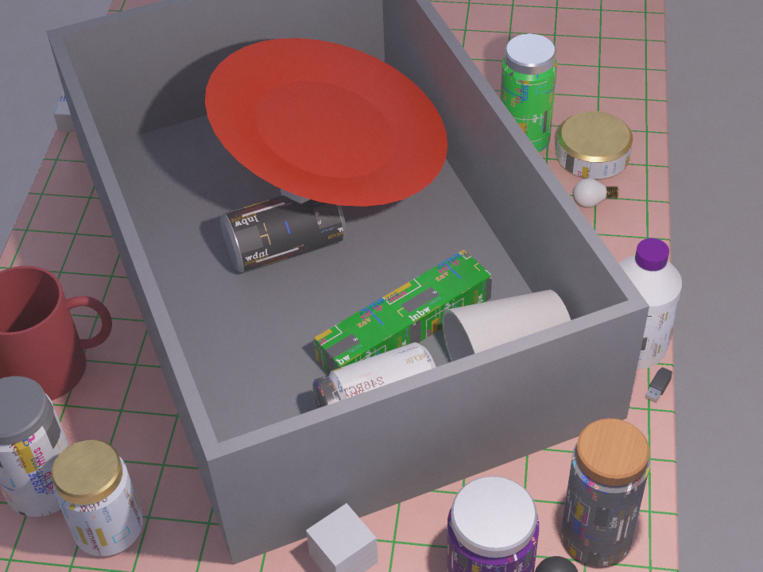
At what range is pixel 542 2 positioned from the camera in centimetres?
165.1

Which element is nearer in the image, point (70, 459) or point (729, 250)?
point (70, 459)

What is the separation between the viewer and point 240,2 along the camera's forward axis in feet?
4.675

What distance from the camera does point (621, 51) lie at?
1581 millimetres

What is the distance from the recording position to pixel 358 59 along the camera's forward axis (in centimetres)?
141.8

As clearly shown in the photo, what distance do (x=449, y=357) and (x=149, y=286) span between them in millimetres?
321

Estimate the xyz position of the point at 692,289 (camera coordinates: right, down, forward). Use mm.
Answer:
(595, 7, 2411)

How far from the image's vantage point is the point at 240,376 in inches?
49.77

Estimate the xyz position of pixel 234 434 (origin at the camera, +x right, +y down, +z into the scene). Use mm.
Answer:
(-142, 144, 1218)

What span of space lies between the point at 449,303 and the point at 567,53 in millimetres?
467

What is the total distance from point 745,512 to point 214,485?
1.314 m

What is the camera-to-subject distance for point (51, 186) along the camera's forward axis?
1.455 metres

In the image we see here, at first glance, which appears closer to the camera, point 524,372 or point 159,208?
point 524,372

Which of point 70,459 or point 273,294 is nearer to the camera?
point 70,459

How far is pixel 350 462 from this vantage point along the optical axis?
3.559 feet

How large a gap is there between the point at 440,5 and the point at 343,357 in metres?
0.621

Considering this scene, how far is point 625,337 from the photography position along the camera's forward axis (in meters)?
1.112
